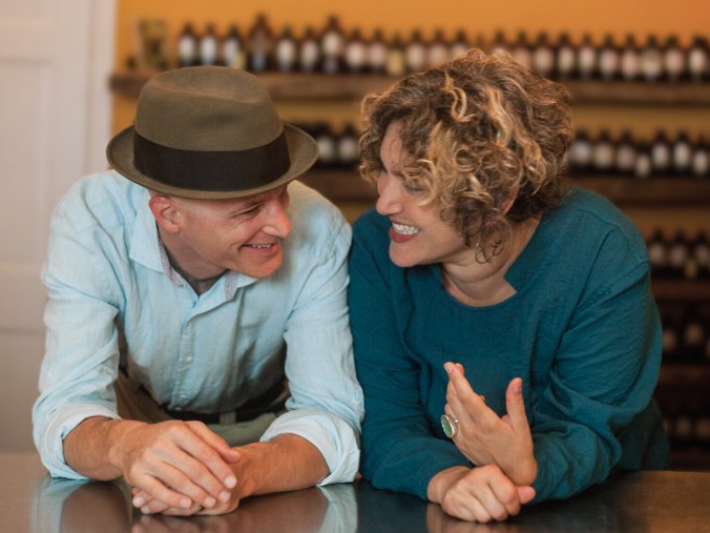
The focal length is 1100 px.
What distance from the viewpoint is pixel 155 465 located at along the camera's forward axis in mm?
1532

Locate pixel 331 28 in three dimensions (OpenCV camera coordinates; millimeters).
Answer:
(-92, -921, 4258)

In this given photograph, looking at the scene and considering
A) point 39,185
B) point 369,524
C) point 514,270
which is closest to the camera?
point 369,524

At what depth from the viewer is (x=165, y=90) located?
175 cm

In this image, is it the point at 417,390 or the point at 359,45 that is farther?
the point at 359,45

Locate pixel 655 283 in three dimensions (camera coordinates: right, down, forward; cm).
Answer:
(115, 6, 420)

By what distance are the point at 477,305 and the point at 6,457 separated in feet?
2.77

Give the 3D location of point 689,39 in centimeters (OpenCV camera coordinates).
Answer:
(135, -91, 441)

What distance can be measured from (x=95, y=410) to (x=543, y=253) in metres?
0.79

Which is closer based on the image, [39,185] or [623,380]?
[623,380]

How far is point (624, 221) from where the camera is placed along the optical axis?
1888mm

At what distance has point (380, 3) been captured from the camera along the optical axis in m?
4.36

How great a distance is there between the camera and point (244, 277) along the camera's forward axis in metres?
1.95

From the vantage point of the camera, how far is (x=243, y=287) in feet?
6.48

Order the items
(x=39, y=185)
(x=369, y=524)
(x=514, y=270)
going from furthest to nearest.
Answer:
(x=39, y=185)
(x=514, y=270)
(x=369, y=524)

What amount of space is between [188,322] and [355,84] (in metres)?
2.28

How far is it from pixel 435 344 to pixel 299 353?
241 millimetres

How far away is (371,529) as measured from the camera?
1520mm

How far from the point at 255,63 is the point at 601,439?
274 cm

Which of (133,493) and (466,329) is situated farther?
(466,329)

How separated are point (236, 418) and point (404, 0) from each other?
8.42 ft

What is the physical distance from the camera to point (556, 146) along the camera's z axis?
1.82 m

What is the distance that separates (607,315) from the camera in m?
1.80
